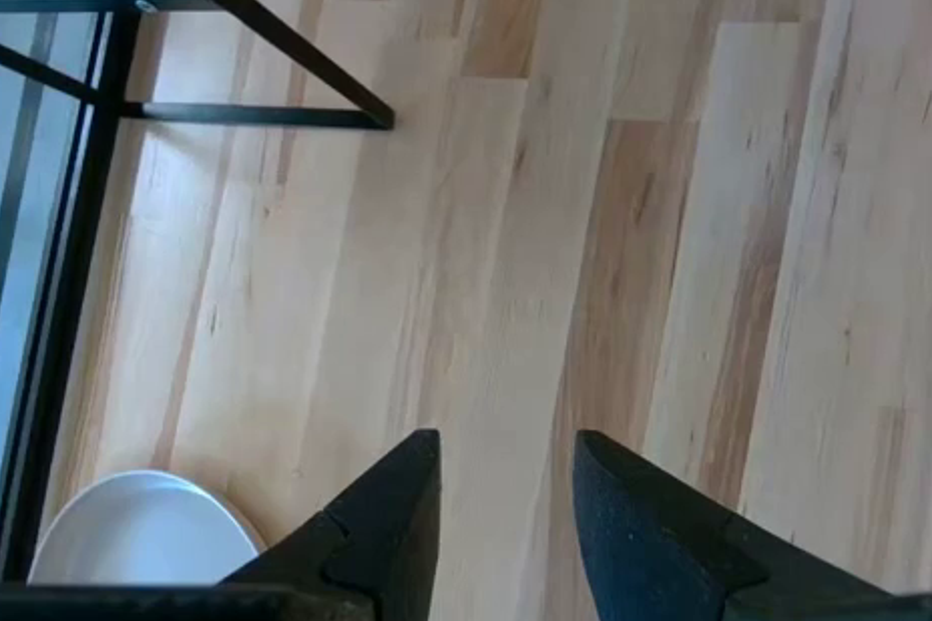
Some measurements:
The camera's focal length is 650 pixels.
To land the fingertips on the white plate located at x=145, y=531, translate the gripper 7.8 in left, 7.2 in down and 9.1 in forward.
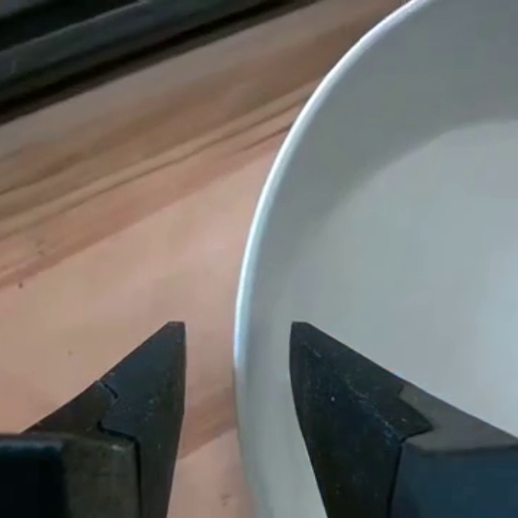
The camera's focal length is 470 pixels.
To land the fingertips on the white plate located at x=455, y=232, translate the gripper 2.4 in right, 0.7 in up and 1.2 in forward.
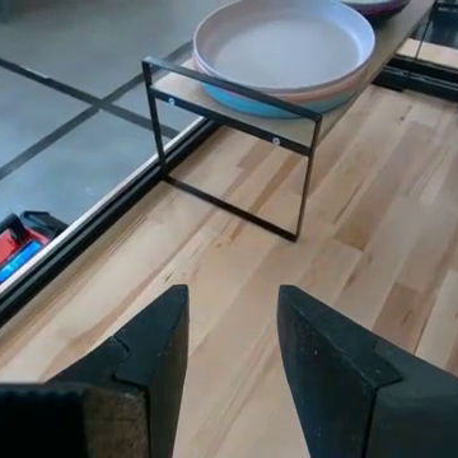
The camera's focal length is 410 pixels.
To land the fingertips on the white plate located at x=284, y=46, translate the gripper 3.1 in right, 3.7 in up and 15.5 in forward.
